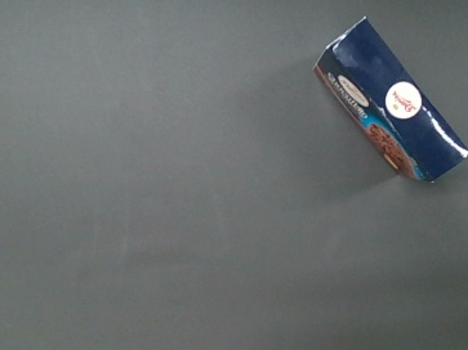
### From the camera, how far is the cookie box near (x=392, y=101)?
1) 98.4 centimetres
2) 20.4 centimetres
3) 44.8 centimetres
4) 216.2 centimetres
3) 44.8 centimetres

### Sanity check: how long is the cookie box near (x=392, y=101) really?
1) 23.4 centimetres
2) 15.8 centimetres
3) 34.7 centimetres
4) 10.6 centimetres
2) 15.8 centimetres

